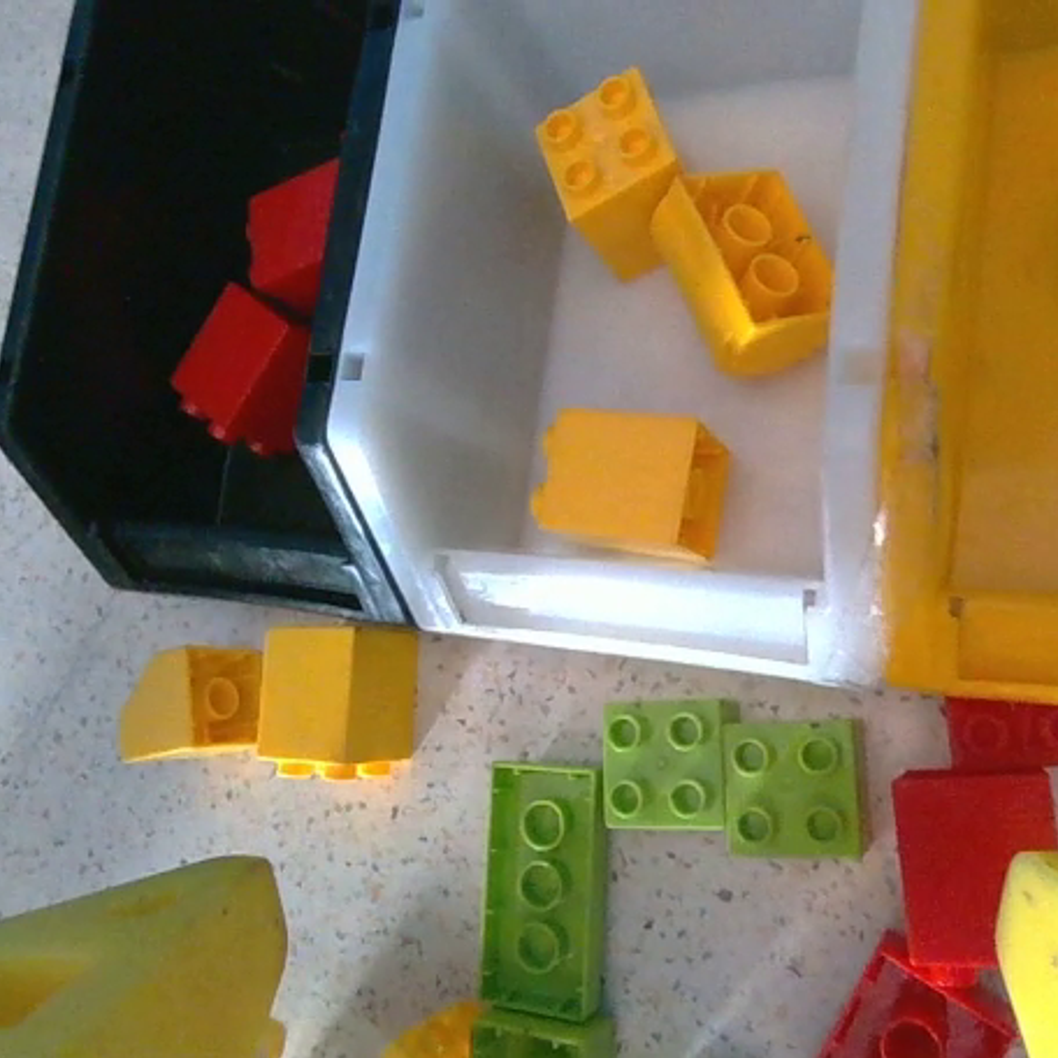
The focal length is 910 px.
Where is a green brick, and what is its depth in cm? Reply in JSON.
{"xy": [546, 836], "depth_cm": 24.5}
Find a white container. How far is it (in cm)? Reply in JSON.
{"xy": [490, 323], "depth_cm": 24.5}
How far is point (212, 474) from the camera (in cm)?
31.3
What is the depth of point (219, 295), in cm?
30.9
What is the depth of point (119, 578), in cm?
28.5
